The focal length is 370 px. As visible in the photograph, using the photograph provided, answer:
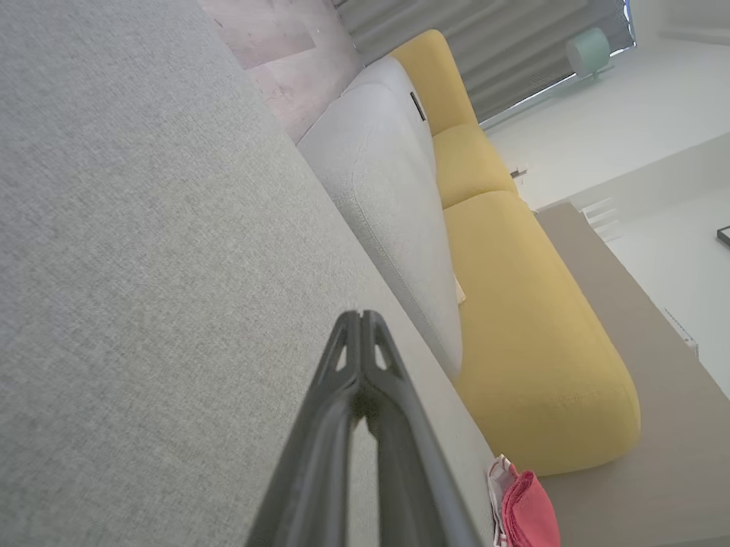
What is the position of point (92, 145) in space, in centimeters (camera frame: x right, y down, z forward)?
(-12.2, -5.8, 16.3)

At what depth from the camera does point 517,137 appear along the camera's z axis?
2868mm

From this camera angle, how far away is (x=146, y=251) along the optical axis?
0.547 ft

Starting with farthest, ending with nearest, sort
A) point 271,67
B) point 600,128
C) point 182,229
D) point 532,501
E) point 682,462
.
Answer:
1. point 600,128
2. point 271,67
3. point 682,462
4. point 532,501
5. point 182,229

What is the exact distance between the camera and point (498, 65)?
3321 millimetres

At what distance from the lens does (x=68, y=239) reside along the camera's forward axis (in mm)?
139

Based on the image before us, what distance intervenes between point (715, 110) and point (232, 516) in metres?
2.647

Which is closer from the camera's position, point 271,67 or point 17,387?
point 17,387

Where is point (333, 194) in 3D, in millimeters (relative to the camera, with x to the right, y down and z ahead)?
(-54, -135, 641)

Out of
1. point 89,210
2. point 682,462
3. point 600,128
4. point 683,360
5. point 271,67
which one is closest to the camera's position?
point 89,210

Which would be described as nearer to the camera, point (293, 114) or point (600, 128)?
point (293, 114)

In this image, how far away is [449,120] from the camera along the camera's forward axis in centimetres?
272.7

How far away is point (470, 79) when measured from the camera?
3396 millimetres

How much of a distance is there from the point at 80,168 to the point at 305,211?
186 millimetres

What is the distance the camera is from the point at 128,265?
0.156 m

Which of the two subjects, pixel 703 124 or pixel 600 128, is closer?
pixel 703 124

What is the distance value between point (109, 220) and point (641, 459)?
1148 millimetres

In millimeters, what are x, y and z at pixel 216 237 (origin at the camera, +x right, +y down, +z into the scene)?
(-84, -20, 210)

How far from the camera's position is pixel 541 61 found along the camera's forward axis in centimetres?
327.2

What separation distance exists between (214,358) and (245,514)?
0.073m

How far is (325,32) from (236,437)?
2848 mm

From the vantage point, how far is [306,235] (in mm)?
308

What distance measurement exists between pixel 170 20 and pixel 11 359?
0.264m
